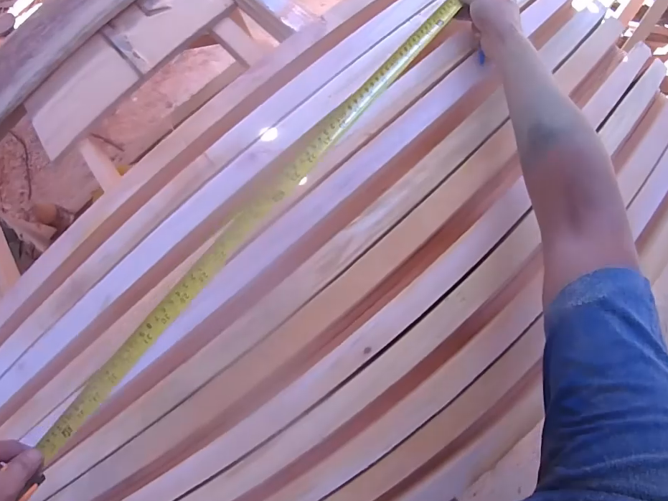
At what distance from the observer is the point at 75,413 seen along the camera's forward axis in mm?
331

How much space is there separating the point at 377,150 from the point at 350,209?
0.254 ft

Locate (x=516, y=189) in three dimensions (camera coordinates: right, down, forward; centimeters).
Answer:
(21.4, -6.7, 47.8)

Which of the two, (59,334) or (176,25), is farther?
(176,25)

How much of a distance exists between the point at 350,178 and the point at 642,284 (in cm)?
32.9

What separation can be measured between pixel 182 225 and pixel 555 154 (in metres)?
0.409

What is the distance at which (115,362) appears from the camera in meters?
0.350

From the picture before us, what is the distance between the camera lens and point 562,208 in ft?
1.052

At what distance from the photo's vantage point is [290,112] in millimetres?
523

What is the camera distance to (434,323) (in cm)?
45.7

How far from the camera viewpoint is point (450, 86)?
1.654ft

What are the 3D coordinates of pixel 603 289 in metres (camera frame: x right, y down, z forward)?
(0.181, 0.028, 0.254)

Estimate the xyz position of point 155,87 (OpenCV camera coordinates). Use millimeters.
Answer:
(-716, -662, 1600)

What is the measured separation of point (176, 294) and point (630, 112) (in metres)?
0.603

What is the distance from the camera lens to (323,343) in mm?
458

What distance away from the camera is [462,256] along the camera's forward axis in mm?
467

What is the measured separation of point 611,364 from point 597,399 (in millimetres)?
25

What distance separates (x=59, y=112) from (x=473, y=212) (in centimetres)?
73.0

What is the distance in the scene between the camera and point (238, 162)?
0.515m
